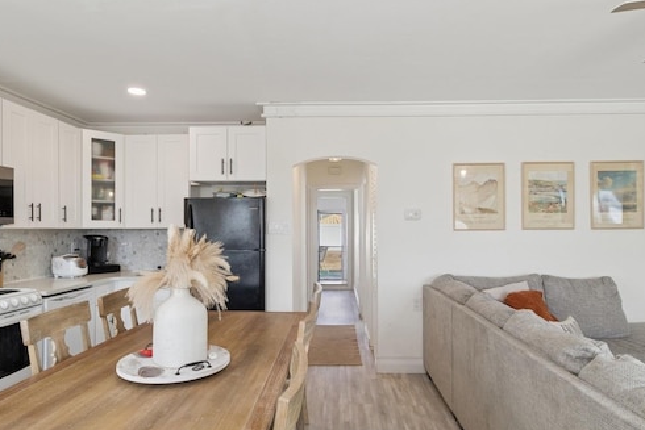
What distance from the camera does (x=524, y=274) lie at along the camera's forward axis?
155 inches

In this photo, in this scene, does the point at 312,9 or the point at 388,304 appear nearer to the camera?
the point at 312,9

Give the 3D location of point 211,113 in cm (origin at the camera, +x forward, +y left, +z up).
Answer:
(434, 113, 103)

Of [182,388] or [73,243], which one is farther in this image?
[73,243]

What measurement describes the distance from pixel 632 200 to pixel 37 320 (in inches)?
184

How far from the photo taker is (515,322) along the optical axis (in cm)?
201

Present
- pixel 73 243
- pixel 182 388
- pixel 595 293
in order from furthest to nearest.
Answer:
pixel 73 243 > pixel 595 293 > pixel 182 388

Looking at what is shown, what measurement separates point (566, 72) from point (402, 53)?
1393 mm

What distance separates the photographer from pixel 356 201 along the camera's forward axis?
7.71m

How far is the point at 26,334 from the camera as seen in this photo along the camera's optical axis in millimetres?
1659

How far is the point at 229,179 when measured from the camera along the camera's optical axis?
414 cm

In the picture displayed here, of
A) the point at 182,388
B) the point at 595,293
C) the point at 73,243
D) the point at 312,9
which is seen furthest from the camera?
the point at 73,243

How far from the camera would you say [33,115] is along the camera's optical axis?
358 centimetres

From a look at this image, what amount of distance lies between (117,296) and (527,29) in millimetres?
2869

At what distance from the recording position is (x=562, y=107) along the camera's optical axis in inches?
155

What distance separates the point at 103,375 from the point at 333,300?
6596 millimetres

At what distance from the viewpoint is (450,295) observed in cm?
314

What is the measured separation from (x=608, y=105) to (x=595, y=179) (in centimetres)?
69

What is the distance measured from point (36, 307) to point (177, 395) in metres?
2.37

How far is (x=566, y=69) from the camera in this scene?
3.16 meters

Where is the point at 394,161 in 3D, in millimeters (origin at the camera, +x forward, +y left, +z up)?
(4010, -686, 509)

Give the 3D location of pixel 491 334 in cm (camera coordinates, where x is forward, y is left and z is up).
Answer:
(207, -85, -60)
